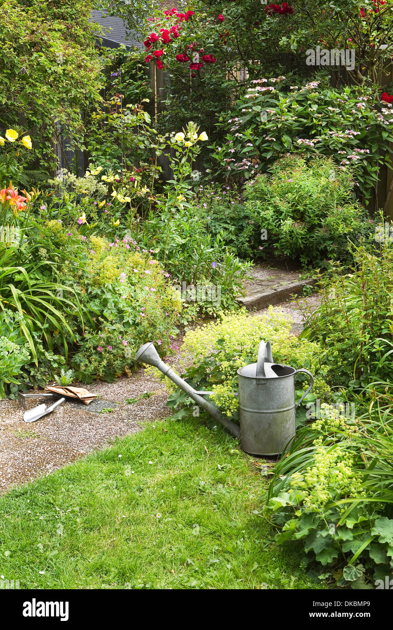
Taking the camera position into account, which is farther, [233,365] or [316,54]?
[316,54]

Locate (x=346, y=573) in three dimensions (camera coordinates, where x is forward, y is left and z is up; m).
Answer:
(1.94, -0.54, -0.93)

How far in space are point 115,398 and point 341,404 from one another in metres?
1.73

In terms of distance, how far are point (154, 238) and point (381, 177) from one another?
412 cm

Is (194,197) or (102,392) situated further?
(194,197)

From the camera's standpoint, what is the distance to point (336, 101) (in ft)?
22.7

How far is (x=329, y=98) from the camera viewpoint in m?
6.96

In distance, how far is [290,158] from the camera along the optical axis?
6723 millimetres

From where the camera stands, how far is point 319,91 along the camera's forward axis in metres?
7.14

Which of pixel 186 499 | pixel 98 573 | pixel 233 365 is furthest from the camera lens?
pixel 233 365

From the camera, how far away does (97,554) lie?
2158 mm

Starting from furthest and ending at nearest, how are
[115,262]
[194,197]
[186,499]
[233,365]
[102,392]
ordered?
[194,197] > [115,262] > [102,392] > [233,365] > [186,499]

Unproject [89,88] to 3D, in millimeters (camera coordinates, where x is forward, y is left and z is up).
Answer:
(5406, 1072, 2274)

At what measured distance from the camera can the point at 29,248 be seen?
3.91m

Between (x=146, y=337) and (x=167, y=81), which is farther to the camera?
(x=167, y=81)

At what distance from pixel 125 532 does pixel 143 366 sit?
6.58 feet

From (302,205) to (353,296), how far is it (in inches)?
123

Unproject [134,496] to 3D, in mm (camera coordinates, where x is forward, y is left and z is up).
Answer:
(2539, 294, -854)

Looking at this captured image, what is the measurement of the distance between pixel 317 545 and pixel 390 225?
5.27 metres

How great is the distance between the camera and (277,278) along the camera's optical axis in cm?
619

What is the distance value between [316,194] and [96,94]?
2630mm

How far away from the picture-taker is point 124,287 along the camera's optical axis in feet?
13.8

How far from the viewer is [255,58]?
25.5 ft
